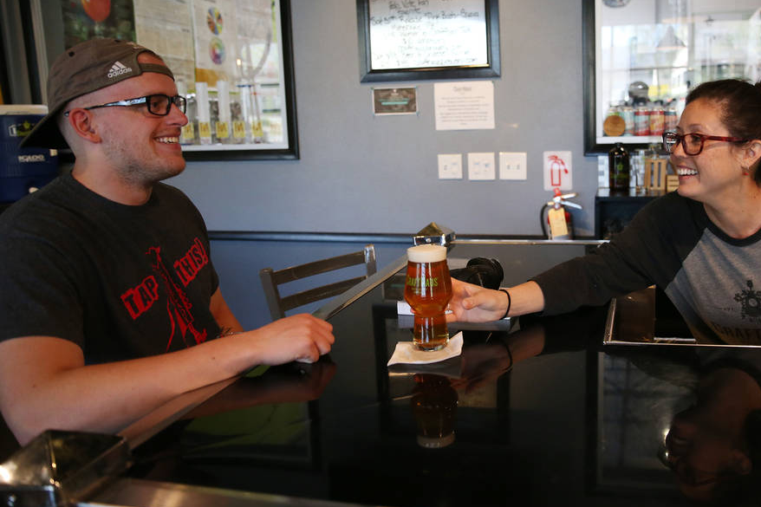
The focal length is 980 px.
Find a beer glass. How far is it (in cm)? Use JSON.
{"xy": [429, 295], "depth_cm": 134.9}
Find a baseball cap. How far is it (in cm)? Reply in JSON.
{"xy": [87, 79], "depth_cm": 156.8}
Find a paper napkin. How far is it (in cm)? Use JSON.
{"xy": [426, 357], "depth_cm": 132.2}
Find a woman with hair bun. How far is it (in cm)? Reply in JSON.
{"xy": [719, 237], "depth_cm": 167.6}
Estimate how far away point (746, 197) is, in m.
1.655
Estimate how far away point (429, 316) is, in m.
1.365
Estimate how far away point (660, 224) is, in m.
1.721
